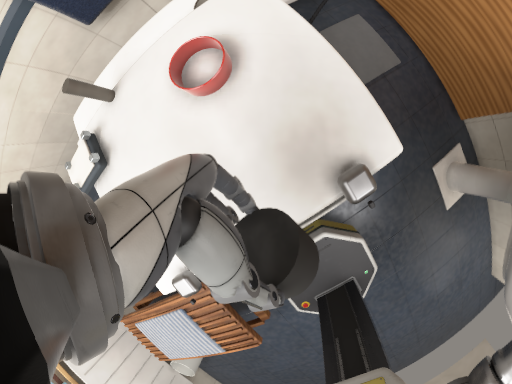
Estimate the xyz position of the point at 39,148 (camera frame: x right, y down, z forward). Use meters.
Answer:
(-1.619, -0.325, 0.857)

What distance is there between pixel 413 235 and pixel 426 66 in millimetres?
1210

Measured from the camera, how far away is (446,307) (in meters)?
1.094

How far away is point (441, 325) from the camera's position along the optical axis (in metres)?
1.126

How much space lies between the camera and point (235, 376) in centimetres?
162.1

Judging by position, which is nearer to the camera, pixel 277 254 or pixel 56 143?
pixel 277 254

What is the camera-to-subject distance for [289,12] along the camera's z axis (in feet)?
0.844

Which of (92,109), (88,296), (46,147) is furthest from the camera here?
(46,147)

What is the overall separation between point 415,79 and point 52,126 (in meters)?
2.512

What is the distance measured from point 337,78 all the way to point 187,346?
58.86 inches

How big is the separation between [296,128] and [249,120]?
0.075 m

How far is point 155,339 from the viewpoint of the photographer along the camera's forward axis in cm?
104.3

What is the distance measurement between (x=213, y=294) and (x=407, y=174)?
4.490 feet

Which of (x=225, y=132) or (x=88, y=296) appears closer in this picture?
(x=88, y=296)

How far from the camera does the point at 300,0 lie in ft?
3.068

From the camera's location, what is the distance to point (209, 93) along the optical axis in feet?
0.994

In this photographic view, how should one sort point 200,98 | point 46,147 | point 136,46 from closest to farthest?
1. point 200,98
2. point 136,46
3. point 46,147

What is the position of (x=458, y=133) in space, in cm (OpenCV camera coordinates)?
(146.9, -42.5, 89.3)

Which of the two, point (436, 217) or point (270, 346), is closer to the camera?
point (436, 217)

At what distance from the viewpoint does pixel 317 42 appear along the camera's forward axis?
0.860ft

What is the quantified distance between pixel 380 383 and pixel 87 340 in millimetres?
560

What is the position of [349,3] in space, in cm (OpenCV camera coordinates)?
(66.3, -133.6, 87.4)

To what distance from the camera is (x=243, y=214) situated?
0.333m
